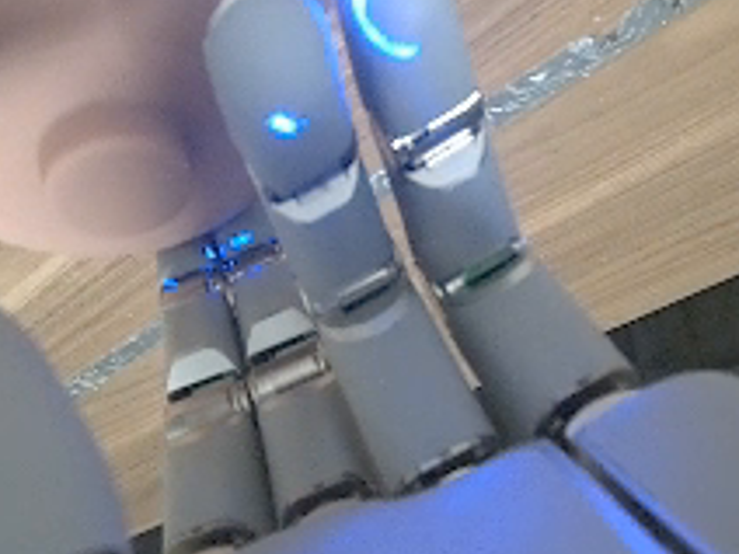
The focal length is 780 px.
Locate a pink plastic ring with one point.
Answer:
[74, 71]

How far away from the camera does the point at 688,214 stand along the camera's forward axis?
415 millimetres

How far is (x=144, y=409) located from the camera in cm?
48.1

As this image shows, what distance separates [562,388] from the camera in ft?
0.32

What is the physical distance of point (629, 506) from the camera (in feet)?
0.23

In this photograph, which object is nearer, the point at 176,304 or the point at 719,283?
the point at 176,304

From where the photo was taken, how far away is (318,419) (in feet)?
0.38

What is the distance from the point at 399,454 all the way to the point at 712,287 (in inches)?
17.88

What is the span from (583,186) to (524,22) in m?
0.11

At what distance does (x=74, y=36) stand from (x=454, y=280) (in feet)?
0.23

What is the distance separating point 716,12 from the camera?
0.29 meters

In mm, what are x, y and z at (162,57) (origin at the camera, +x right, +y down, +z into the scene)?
(-34, -32, 125)

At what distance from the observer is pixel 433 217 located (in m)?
0.11

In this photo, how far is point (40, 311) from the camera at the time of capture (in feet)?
1.18

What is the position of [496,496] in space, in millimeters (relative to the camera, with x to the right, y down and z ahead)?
(12, 19, 74)

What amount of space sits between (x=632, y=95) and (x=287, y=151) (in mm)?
252
